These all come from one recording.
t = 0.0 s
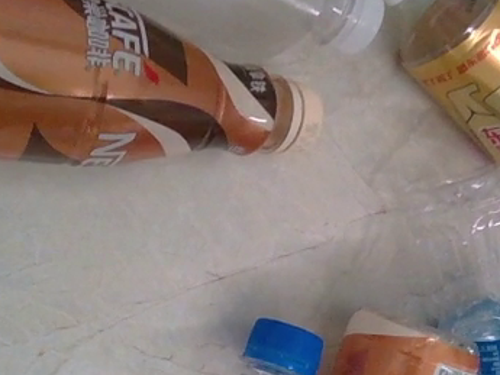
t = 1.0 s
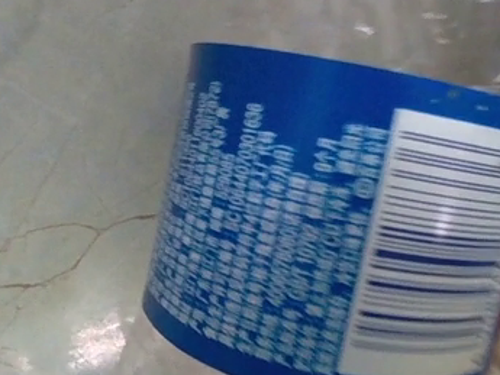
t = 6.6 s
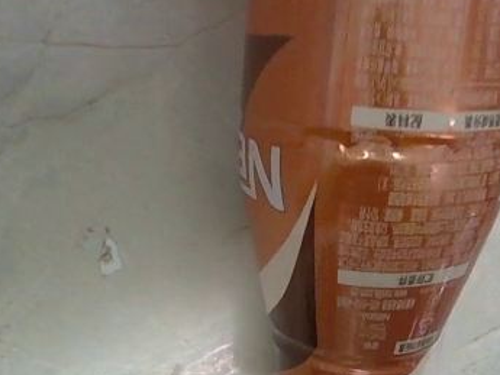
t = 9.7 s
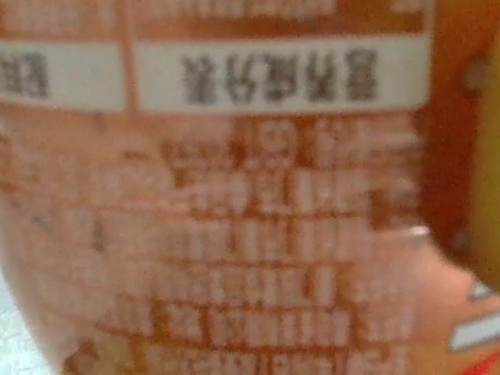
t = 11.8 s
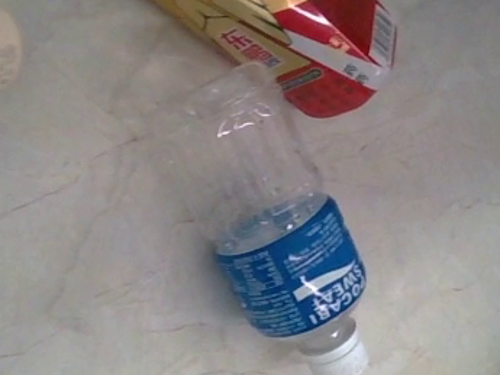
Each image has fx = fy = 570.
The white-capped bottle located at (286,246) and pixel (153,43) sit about 12.4 centimetres from each other.
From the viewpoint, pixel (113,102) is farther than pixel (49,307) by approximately 3.5 centimetres.
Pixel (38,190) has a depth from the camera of 23.9 centimetres.
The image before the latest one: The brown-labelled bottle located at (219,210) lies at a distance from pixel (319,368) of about 1.7 centimetres.
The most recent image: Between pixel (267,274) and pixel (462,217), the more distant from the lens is pixel (462,217).
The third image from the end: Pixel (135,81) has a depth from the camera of 14.0 centimetres.
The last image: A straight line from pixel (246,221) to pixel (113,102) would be 8.5 centimetres long.
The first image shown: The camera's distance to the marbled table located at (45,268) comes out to 21.7 centimetres.
